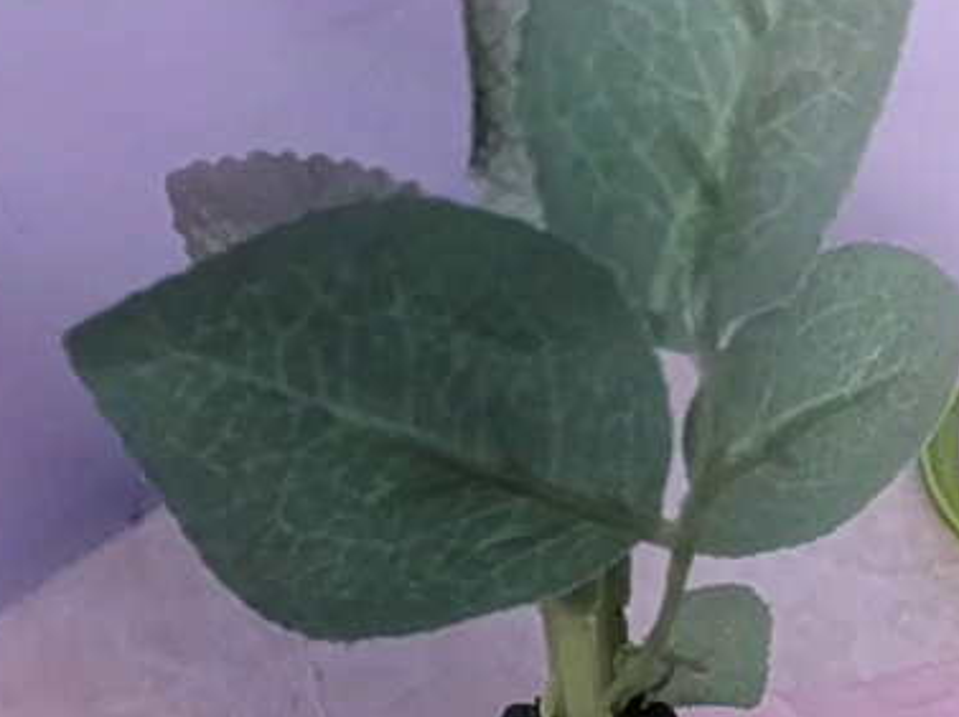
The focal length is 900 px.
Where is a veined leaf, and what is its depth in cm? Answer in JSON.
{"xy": [395, 408], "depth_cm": 6.9}
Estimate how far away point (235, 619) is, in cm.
34.5
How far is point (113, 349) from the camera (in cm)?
6.2
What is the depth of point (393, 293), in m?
0.068
